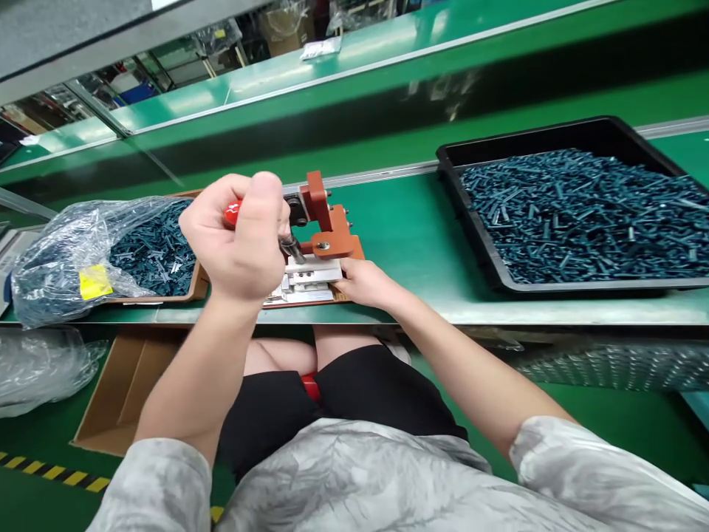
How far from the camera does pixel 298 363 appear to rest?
0.583 meters

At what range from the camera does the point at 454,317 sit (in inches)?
16.10

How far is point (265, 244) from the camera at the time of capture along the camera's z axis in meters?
0.113

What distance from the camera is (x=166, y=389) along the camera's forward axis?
0.176 m

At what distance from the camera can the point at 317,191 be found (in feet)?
0.782

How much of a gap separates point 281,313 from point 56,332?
168.9 cm

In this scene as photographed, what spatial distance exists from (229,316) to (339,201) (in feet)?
1.524

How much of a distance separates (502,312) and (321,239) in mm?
298

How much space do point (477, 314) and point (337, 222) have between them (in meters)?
0.274

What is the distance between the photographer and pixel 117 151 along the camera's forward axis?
79.9cm

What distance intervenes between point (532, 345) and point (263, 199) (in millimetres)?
850

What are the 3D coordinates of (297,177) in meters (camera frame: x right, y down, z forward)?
(-0.248, -0.518, 0.997)

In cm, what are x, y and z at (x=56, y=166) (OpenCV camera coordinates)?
(-174.8, -81.0, 92.8)

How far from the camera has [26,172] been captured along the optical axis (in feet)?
3.330

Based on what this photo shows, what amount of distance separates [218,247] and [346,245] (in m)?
0.200

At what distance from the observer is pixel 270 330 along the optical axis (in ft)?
4.697

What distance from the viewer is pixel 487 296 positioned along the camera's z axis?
0.426m

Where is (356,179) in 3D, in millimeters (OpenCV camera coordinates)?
(1, -261, 555)
